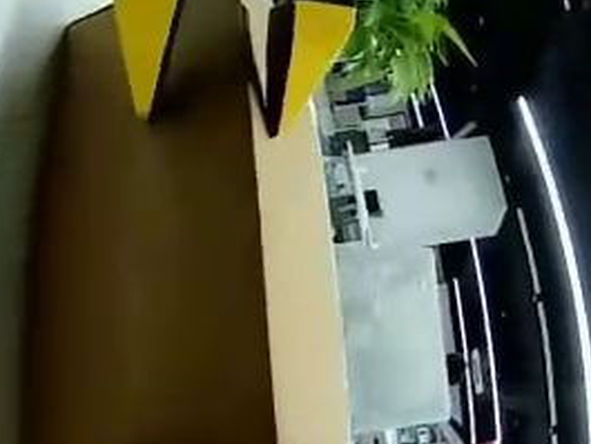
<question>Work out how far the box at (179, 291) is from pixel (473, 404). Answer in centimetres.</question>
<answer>around 628.7 centimetres</answer>
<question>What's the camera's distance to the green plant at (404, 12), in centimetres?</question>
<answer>around 63.2 centimetres</answer>
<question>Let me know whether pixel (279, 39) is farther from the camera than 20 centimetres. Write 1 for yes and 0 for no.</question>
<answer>0</answer>
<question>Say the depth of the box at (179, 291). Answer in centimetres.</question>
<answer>around 12.6 centimetres</answer>
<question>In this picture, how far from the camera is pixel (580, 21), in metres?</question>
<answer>around 2.792 metres</answer>
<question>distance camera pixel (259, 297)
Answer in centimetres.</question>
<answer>around 11.9 centimetres</answer>
